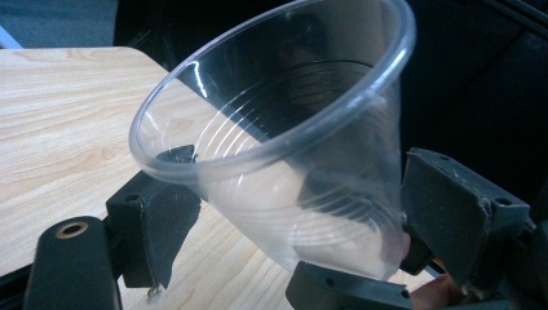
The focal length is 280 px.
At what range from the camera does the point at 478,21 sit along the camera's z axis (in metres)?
0.727

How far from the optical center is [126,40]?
4.487ft

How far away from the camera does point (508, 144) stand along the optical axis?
803 millimetres

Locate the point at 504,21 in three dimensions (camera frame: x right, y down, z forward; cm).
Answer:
(58.2, -33.9, 70.3)

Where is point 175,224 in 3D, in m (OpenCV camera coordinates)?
(-0.029, 0.020, 0.081)

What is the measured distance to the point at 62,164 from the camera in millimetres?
245

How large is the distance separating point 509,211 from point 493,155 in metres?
0.967

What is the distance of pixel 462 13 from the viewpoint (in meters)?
0.736

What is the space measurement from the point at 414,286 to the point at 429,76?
692mm

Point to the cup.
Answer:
(291, 160)

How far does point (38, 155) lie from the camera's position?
24.0cm

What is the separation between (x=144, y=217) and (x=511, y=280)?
9.3 cm

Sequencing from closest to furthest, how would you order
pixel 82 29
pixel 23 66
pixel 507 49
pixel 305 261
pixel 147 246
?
pixel 147 246, pixel 305 261, pixel 23 66, pixel 507 49, pixel 82 29

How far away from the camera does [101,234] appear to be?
62mm

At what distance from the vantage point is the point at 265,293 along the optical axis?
0.789 ft

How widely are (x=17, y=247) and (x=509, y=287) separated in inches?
10.20

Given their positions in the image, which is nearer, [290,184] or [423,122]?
[290,184]

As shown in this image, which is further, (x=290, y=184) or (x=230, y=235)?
(x=230, y=235)
